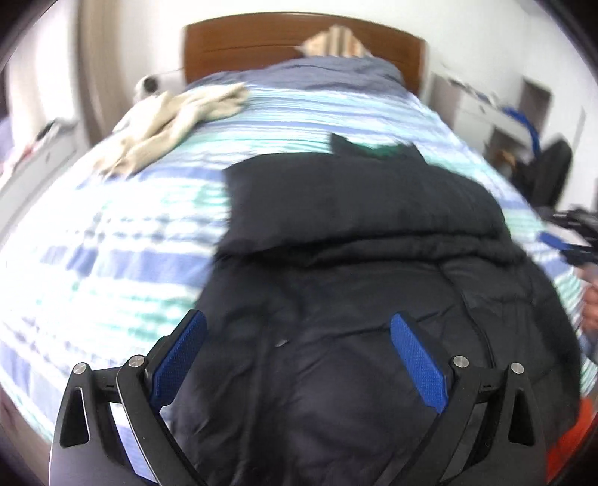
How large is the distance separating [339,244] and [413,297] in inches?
3.59

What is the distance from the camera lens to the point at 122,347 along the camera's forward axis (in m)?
0.157

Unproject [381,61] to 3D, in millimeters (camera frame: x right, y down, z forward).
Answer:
(543, -1205, 1060)

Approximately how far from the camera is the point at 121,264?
0.740ft

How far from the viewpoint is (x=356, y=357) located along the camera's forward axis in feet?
0.493

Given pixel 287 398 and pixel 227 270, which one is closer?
pixel 287 398

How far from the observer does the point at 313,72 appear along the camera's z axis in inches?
42.54

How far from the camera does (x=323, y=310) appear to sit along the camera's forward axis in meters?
0.182

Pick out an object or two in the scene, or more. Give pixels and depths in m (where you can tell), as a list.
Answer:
- cream garment (175, 119): 0.489 m
- large black puffer jacket (355, 280): 0.202 m
- wooden headboard (299, 41)
- grey-blue duvet (317, 74): 1.071 m

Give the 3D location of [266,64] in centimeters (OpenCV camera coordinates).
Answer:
(-21.5, -126.4, 121.2)

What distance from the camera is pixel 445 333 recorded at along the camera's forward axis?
157mm

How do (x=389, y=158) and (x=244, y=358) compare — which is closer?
(x=244, y=358)

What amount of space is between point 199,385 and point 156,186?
0.340 metres

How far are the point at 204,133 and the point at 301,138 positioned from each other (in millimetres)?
259

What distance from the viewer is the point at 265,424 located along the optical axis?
4.52 inches

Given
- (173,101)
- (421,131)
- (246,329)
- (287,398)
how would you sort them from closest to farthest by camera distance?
(287,398) < (246,329) < (173,101) < (421,131)

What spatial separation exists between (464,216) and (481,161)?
19.10 inches

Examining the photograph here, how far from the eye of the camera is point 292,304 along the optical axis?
18.7cm
